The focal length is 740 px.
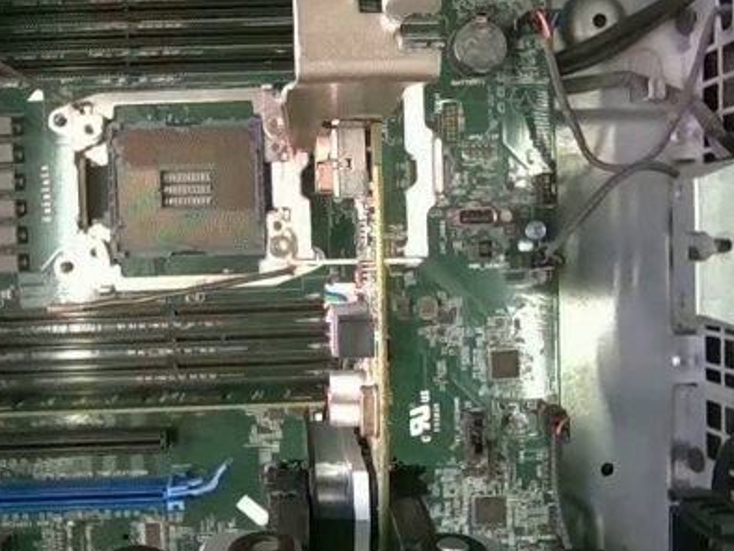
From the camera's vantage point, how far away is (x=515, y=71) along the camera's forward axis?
0.289m

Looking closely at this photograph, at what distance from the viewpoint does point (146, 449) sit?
0.275 m

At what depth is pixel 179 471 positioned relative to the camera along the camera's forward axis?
0.917 ft

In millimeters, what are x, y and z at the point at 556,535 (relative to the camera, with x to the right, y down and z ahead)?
(75, 104, 298)

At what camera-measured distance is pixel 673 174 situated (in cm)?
23.9

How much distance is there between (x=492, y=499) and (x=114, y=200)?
0.616 ft

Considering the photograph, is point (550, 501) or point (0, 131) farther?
point (550, 501)

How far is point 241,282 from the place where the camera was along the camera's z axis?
0.913 ft

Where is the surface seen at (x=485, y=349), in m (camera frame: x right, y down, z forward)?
(0.046, 0.029, 0.292)

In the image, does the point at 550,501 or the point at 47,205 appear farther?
the point at 550,501

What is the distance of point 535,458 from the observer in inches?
11.66

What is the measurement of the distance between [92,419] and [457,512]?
0.483 ft

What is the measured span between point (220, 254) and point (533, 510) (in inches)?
6.29

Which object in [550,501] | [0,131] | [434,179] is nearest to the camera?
[434,179]

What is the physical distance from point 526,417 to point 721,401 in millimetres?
77

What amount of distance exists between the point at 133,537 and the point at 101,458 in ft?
0.110

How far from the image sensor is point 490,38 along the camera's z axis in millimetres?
281

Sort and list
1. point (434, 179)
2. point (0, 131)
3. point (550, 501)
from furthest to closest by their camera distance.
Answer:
point (550, 501), point (0, 131), point (434, 179)

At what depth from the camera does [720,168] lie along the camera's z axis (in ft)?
0.701

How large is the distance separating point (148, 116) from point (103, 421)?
0.389ft

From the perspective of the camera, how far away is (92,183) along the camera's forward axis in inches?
10.65

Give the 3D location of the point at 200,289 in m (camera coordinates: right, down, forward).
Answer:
(-0.064, 0.005, 0.276)

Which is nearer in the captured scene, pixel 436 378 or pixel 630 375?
pixel 436 378
